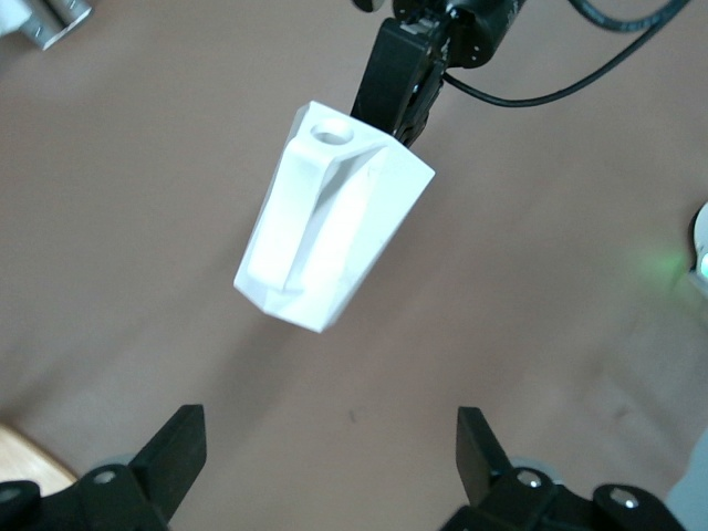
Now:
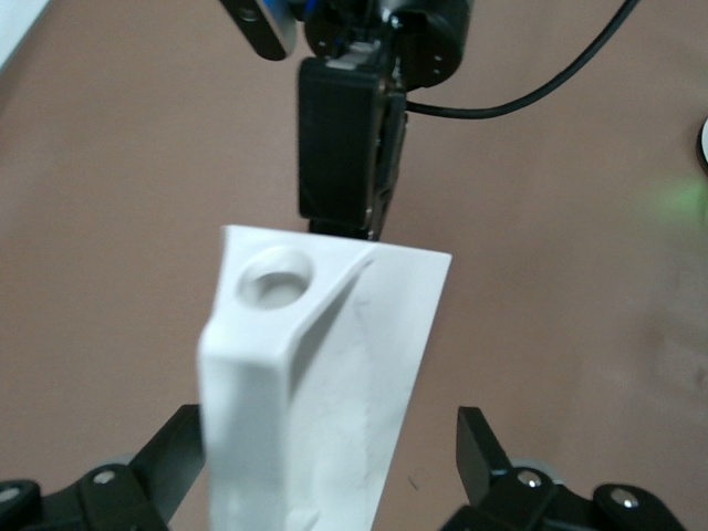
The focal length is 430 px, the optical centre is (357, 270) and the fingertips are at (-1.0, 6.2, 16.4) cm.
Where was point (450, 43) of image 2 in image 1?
[488, 41]
